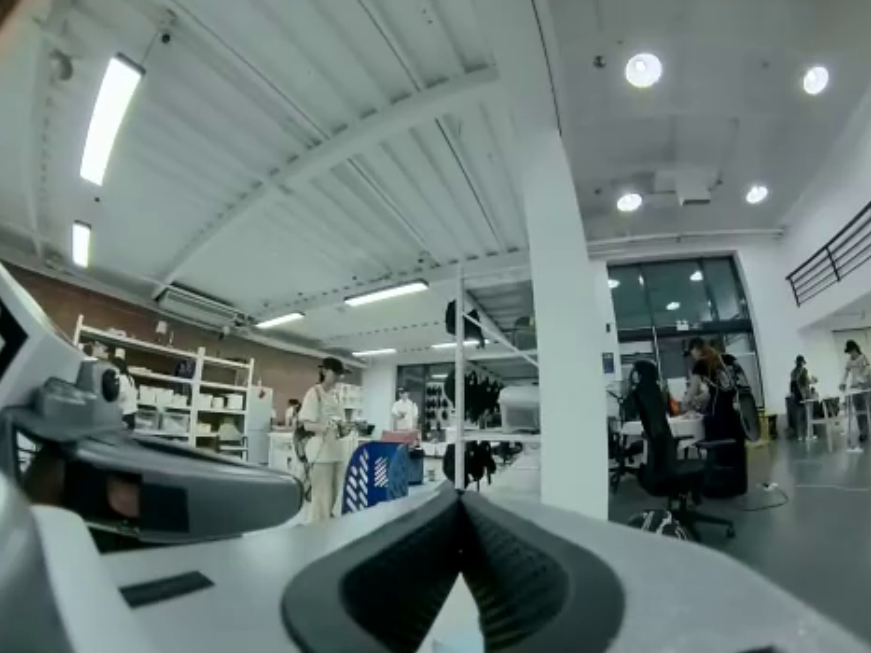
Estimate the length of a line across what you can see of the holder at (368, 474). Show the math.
Real size ~ 12.5 cm
Edges: (345, 476), (409, 476)
Size in the image = 409 - 345 = 64 px
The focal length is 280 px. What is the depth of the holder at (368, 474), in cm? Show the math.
Distance = focal length * real size / size in the image = 280 * 12.5 / 64 = 54.7 cm
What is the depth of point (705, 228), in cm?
497.4
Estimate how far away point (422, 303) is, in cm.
444.4
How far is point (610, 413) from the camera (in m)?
4.944
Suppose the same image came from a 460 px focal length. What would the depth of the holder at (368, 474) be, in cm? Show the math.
Distance = focal length * real size / size in the image = 460 * 12.5 / 64 = 89.8 cm
